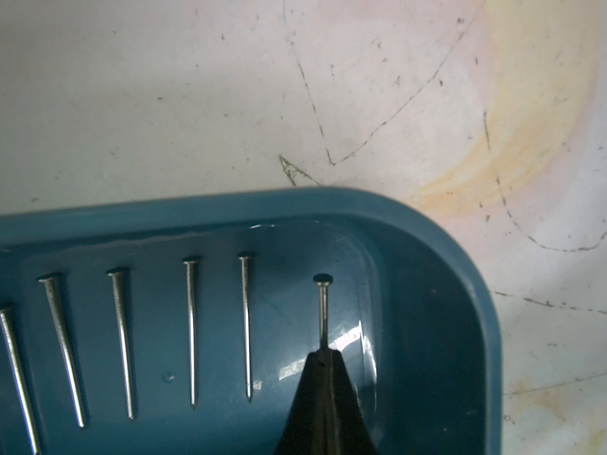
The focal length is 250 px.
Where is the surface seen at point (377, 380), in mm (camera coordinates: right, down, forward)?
(41, 78, 138)

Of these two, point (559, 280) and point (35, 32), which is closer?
point (35, 32)

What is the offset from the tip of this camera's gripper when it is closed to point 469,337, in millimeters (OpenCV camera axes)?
(40, -19, -25)

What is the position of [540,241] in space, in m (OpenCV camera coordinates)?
(0.130, 0.007, 0.128)

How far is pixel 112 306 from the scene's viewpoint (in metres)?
0.124

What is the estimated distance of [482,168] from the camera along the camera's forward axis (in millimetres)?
120

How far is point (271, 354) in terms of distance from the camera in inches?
5.21

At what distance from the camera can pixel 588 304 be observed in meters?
0.136

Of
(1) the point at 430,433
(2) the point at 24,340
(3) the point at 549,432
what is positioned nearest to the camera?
(1) the point at 430,433

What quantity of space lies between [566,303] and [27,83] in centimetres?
27.9

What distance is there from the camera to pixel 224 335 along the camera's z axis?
0.424 feet

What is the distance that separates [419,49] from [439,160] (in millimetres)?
48

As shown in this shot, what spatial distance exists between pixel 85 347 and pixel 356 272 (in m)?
0.129

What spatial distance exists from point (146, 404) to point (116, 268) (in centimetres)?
6.6

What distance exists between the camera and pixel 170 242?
119 mm

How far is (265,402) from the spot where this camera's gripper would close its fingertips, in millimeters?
62

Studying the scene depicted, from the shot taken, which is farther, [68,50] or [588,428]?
[588,428]

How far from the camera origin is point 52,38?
10.6cm

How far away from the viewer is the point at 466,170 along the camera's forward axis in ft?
0.395

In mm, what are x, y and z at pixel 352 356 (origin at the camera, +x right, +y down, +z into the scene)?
(27, 64, 135)

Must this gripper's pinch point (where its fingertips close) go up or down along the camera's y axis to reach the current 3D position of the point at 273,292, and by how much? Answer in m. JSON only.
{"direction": "up", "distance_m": 0.019}

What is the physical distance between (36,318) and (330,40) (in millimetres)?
172

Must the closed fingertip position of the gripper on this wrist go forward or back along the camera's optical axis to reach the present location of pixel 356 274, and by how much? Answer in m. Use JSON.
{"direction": "forward", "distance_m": 0.031}

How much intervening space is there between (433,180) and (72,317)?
0.581ft

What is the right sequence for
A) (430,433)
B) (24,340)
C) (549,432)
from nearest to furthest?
(430,433) < (24,340) < (549,432)

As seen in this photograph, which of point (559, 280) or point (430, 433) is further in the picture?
point (559, 280)

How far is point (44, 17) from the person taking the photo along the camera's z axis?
0.345ft
